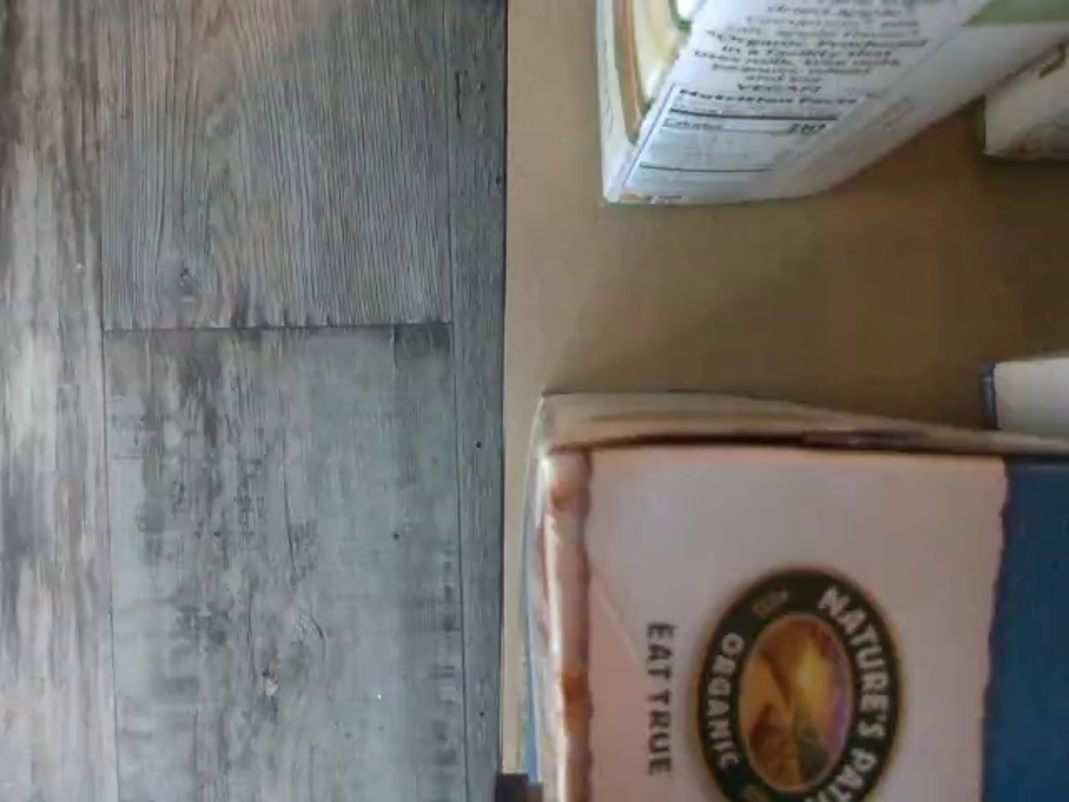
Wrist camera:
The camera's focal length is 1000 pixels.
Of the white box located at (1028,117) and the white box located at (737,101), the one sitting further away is the white box located at (1028,117).
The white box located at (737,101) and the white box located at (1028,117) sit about 5.0 inches from each other.
